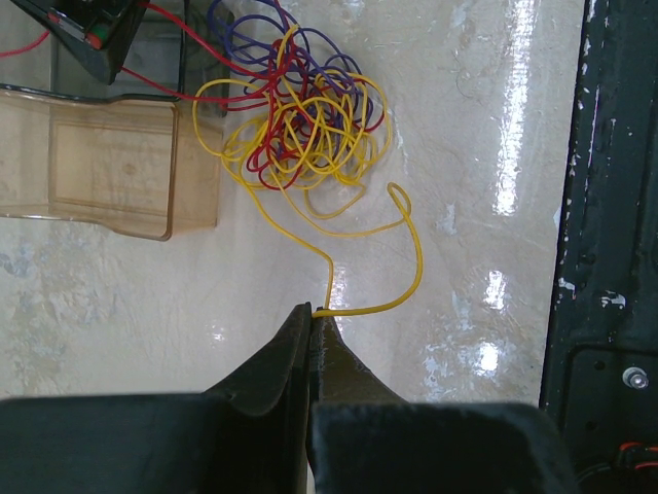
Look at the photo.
The picture puts the spot at pixel (34,309) at a depth of 34 centimetres.
The straight-line distance between the spot at pixel (34,309) and the spot at pixel (92,160) is 14 centimetres.
A straight line from the spot at pixel (23,238) to the spot at pixel (485,20) would be 39 centimetres long.
From the look of it, the spot at pixel (23,238) is 34 centimetres from the camera.
